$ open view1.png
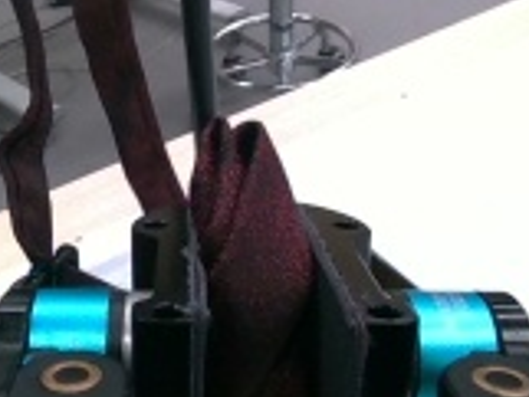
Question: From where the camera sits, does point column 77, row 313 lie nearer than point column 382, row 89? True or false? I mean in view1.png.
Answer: true

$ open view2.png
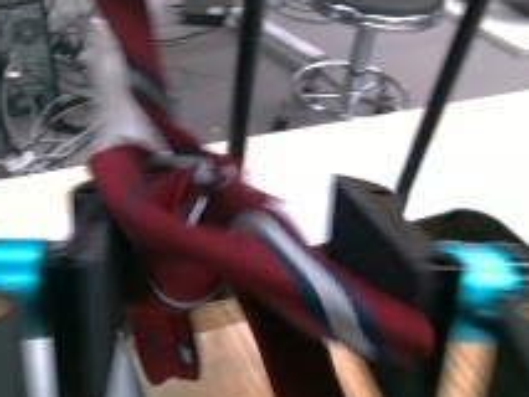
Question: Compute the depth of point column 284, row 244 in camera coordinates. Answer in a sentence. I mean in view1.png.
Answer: Measured from the camera, point column 284, row 244 is 0.091 m away.

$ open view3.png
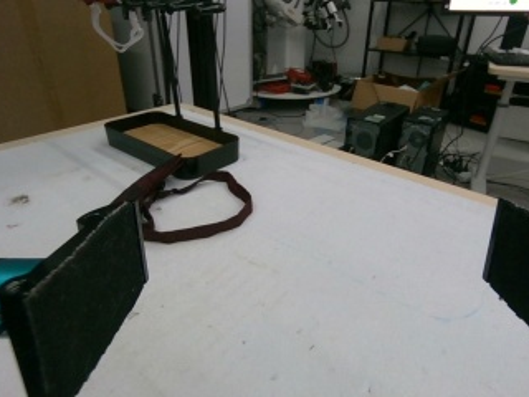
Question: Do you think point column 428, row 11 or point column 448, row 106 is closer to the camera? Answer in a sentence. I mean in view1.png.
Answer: Between point column 428, row 11 and point column 448, row 106, the one closer to the camera is point column 448, row 106.

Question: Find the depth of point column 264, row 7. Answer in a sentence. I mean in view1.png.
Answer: In camera coordinates, point column 264, row 7 has a depth of 1.886 m.

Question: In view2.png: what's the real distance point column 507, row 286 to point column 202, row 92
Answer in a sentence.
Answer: As the crow flies, point column 507, row 286 to point column 202, row 92 is 1.687 m.

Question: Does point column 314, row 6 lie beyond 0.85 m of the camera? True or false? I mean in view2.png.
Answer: true

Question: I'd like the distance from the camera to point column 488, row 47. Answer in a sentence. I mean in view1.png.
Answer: Measured from the camera, point column 488, row 47 is 0.483 m away.

